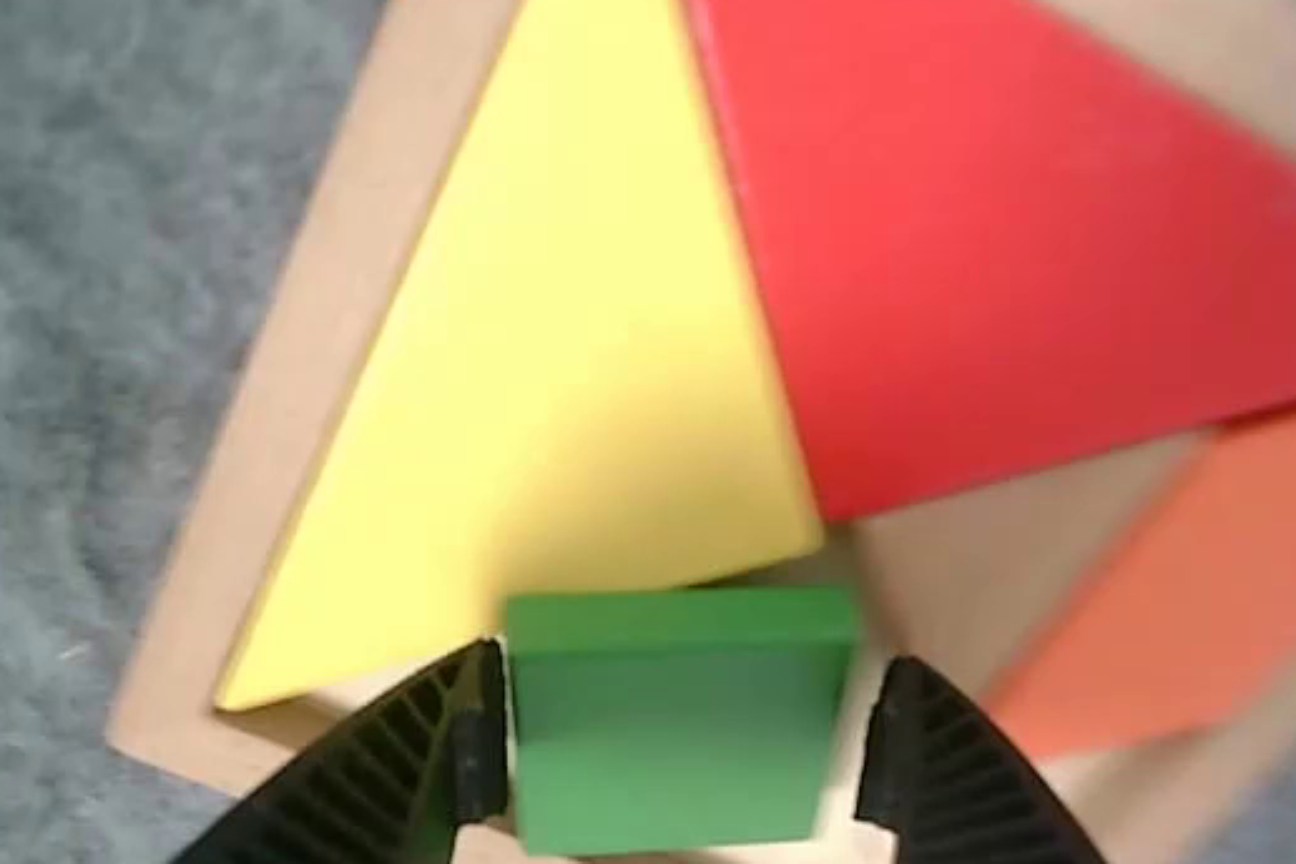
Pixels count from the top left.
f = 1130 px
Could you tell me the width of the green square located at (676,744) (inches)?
approx. 1.5 inches
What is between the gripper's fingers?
A green block
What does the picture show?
A gripper with black ribbed fingers is around a green block above a wooden tray holding yellow, red and orange pieces.
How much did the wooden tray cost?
I can't tell the tray's price from the photo.
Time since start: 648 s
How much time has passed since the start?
648 seconds
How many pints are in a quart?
Two pints
